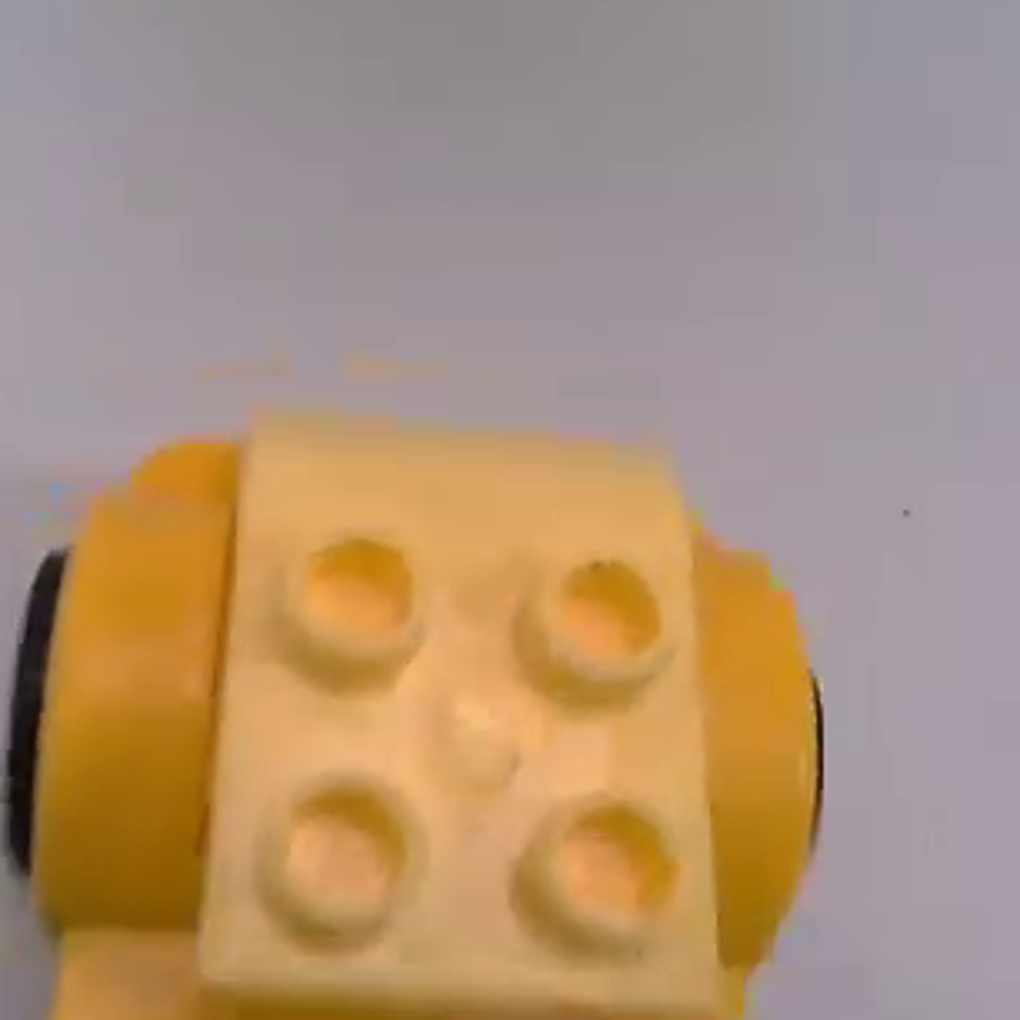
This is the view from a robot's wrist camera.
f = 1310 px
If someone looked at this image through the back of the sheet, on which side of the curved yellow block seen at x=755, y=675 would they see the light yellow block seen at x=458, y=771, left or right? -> right
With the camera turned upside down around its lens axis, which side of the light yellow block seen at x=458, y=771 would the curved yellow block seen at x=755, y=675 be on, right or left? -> left
